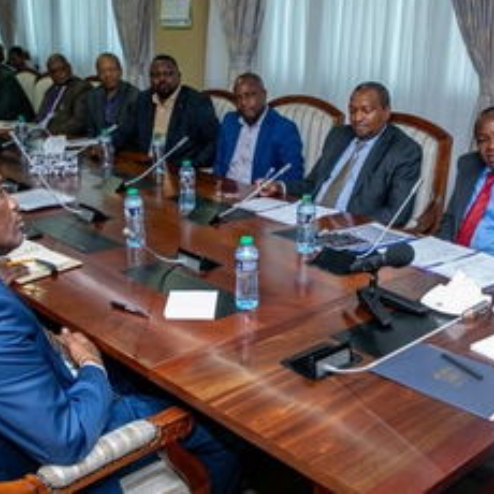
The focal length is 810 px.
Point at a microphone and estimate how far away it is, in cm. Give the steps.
Position in the image: (385, 258)
Endpoints: (351, 269), (413, 252)
Size in pixels = sqrt((413 - 351)**2 + (269 - 252)**2) = 64 px
True size ~ 18.5 cm
Depth = focal length * true size / size in pixels = 810 * 18.5 / 64 = 234.1 cm
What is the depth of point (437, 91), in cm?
438.2
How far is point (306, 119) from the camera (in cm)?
431.4
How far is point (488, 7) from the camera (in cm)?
391.8
